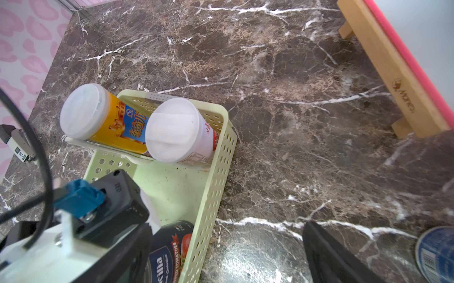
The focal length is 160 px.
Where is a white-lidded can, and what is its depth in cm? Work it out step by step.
Pixel: (182, 139)
Endpoints: (177, 162), (187, 99)
Apparent size = sqrt((187 - 177)^2 + (162 - 99)^2) = 64 px
Real size ≈ 6.2 cm
Depth = focal length * real size / apparent size = 160 * 6.2 / 64 = 15.5 cm
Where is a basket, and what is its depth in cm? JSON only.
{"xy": [185, 191], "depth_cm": 27.7}
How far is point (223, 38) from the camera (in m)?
0.328
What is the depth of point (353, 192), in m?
0.203
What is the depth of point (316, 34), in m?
0.265
